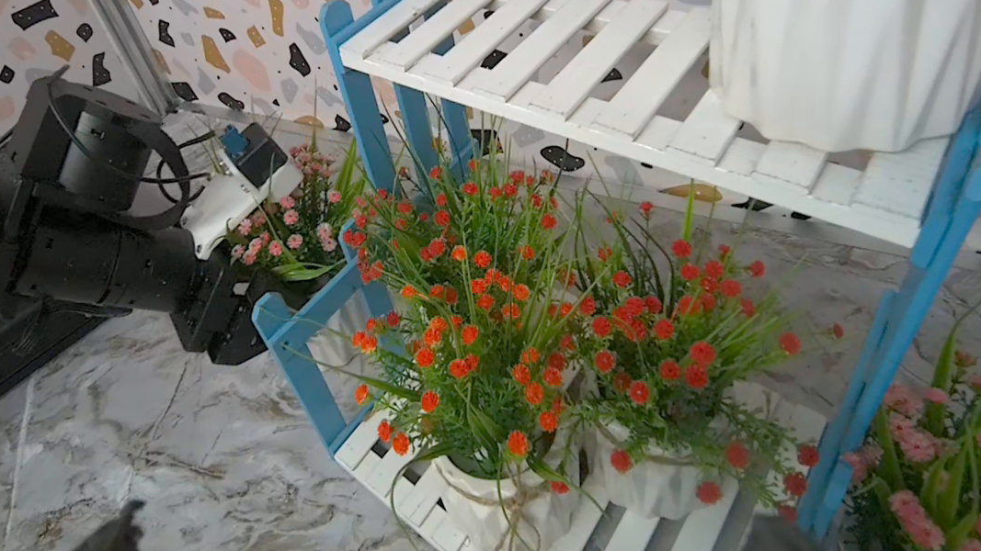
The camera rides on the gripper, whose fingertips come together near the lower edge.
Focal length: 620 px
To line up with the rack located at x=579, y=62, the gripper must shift right.
